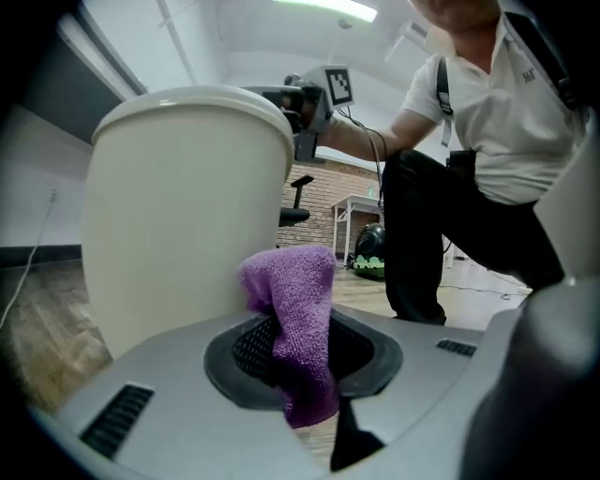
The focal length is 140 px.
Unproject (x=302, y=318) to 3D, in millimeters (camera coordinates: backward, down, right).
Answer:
(-79, 51, 1)

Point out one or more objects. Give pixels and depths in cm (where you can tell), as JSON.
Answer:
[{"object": "bin", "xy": [179, 207]}, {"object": "cloth", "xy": [295, 320], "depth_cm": 8.0}]

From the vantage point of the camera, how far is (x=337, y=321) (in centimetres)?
7.7

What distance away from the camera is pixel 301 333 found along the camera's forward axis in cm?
7.7

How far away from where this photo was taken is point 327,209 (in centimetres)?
194.6

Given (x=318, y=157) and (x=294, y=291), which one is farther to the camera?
(x=318, y=157)

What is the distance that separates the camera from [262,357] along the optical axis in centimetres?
7.5

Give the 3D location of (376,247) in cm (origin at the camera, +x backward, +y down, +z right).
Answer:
(-94.2, 9.6, 54.4)

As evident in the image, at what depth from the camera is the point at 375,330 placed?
0.201 feet

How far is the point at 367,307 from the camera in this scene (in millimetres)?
526

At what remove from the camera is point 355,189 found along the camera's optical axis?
2.006 m

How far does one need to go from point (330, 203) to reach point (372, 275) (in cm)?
123.8

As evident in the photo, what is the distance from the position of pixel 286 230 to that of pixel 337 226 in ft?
2.409

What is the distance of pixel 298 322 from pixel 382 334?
1.90 inches

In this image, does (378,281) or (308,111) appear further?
(378,281)

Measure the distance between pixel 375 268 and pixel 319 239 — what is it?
104.3cm

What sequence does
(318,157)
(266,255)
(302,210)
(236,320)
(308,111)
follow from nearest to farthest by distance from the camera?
(236,320), (266,255), (308,111), (302,210), (318,157)

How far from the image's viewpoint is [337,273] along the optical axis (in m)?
1.127
